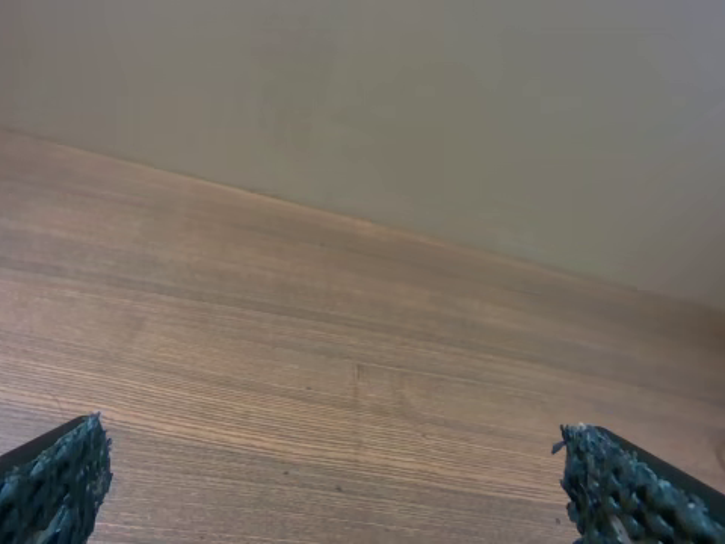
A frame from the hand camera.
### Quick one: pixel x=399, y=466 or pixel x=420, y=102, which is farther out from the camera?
Pixel x=420, y=102.

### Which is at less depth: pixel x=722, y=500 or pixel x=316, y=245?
It looks like pixel x=722, y=500 is nearer.

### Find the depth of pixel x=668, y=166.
I'd say 624 millimeters.

